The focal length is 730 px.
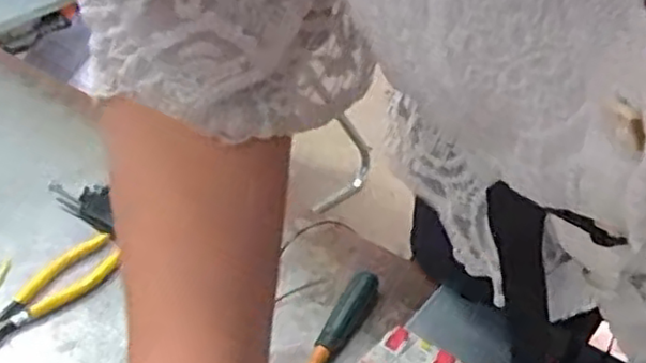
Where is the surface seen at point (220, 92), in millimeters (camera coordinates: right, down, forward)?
(-39, -33, 286)

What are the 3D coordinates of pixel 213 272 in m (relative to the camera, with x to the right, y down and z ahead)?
(-0.044, 0.038, 0.298)

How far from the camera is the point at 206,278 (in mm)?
295

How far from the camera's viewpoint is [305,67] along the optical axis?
32.1 cm

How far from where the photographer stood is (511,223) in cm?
35.1

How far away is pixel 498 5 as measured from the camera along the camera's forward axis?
181 millimetres

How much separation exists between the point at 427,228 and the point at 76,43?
763 millimetres

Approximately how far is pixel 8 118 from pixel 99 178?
0.216 meters

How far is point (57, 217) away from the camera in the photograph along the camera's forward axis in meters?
0.735

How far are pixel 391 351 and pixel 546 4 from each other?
0.342 m

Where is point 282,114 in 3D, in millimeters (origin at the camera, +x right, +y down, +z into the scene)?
(-17, -27, 313)

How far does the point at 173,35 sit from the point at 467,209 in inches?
9.55

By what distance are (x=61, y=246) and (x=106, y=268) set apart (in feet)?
0.205

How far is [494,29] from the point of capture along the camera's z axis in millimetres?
187

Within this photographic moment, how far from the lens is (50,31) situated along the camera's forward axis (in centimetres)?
117.8

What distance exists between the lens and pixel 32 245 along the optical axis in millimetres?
713

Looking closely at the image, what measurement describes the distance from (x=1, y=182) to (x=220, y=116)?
58.5cm

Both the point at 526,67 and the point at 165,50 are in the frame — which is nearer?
the point at 526,67

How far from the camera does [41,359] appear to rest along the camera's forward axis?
60.0cm
